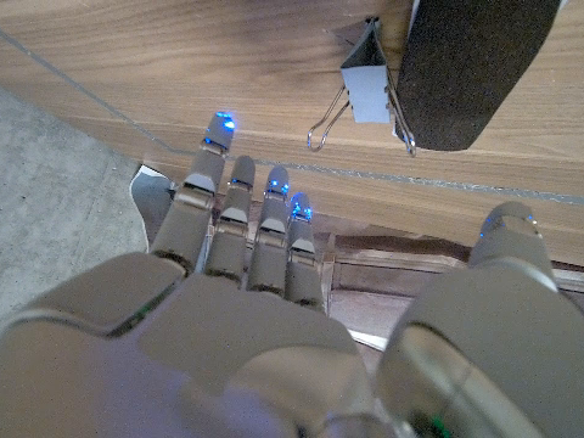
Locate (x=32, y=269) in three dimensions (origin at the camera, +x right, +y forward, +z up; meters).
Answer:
(-0.516, 0.536, -0.093)

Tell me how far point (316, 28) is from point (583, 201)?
30.5cm

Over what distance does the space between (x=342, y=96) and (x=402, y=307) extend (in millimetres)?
408

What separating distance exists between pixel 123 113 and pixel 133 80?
121 millimetres

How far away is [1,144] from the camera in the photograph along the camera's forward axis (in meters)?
0.47

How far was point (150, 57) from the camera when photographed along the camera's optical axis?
0.25m

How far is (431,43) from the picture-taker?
0.12m

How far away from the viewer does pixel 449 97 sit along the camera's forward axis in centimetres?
14.7

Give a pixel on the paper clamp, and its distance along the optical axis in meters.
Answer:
[364,93], 0.167 meters

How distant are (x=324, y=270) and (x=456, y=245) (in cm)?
26.2

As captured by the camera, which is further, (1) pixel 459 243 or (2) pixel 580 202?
(1) pixel 459 243

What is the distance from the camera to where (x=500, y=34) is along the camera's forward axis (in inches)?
4.44

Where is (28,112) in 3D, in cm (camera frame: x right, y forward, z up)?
(-47.5, 49.6, 17.7)

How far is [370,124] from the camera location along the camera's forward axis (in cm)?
25.0

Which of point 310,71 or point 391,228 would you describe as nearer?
point 310,71

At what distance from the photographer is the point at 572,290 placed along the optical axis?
0.47 meters

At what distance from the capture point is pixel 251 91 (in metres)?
0.26

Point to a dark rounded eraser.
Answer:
[470, 63]
